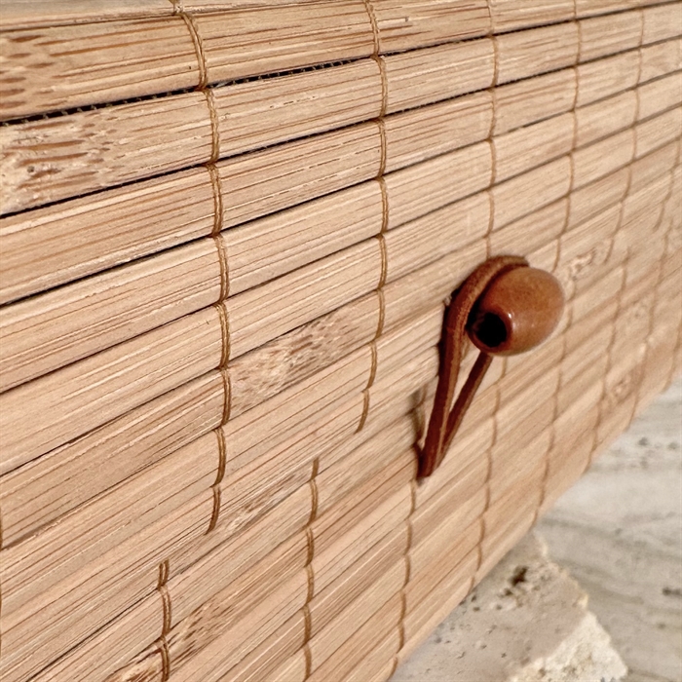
Which object has the greater depth, point 74,23 or point 406,18? Answer in a sentence.
=> Point 406,18 lies farther out.
Which object has the greater depth, point 96,347 or the wooden bead? Answer in a sentence.
=> The wooden bead lies farther out.
Which object has the greater depth, point 90,449 or the leather cord? Answer in a sentence.
=> The leather cord lies farther out.
In the actual world, the wooden bead at pixel 516,312 is how far from point 96,347? Tell me briefly.
=> approx 3.2 inches
How far are the leather cord at pixel 454,359 and point 406,18 from each other? Tell me briefly.
=> Around 2.4 inches, point to point.
Distance from point 74,23 to point 90,449? Tell me briefly.
=> 2.1 inches
